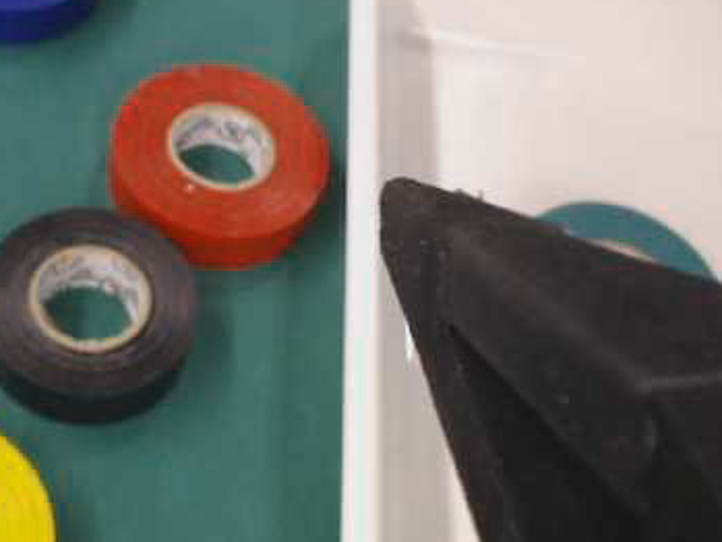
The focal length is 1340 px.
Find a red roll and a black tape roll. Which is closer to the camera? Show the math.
Red roll: pixel (230, 226), depth ≈ 41.9 cm
Black tape roll: pixel (69, 377), depth ≈ 37.8 cm
Comparison: 37.8 < 41.9
Closer: black tape roll
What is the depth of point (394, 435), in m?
0.40
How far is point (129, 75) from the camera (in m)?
0.47
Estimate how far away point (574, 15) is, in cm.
49.5
